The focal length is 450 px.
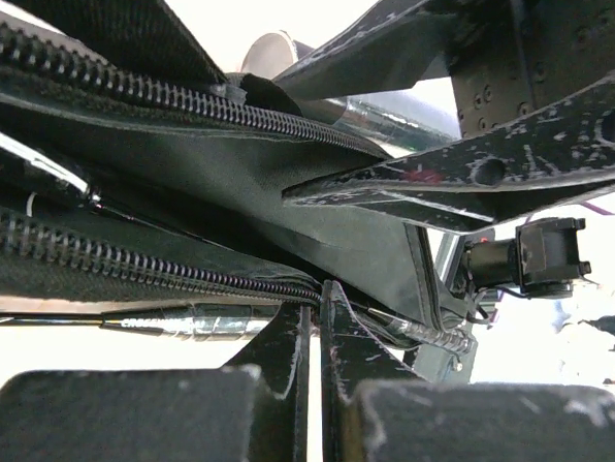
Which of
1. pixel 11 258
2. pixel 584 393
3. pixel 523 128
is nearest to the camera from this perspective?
pixel 584 393

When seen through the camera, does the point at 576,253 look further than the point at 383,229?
Yes

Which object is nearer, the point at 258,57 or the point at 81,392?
the point at 81,392

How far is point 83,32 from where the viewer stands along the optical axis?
0.087 m

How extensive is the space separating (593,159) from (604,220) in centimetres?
43.0

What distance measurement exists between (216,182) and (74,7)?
0.063m

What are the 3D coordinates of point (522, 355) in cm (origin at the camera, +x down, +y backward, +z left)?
(19.3, -68.2, -33.5)

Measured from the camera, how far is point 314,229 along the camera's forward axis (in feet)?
0.574

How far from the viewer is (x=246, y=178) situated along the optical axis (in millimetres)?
144

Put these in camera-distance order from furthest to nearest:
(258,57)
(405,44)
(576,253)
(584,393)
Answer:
(576,253), (258,57), (405,44), (584,393)

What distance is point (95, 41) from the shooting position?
89 mm

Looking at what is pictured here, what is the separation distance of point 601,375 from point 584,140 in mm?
884

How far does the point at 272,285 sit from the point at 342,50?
8.6 cm

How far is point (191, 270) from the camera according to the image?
0.108 meters

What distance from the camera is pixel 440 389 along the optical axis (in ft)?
0.107

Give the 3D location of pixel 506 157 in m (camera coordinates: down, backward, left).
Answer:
(-0.020, -0.120, -0.054)

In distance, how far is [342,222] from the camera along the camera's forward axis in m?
0.184

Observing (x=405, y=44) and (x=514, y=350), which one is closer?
(x=405, y=44)

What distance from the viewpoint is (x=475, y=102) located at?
6.81 inches

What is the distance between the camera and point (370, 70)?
166 mm

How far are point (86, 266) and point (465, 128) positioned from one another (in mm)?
151

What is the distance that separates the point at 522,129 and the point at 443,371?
0.440 meters

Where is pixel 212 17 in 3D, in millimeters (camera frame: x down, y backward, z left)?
(-164, -344, 73)
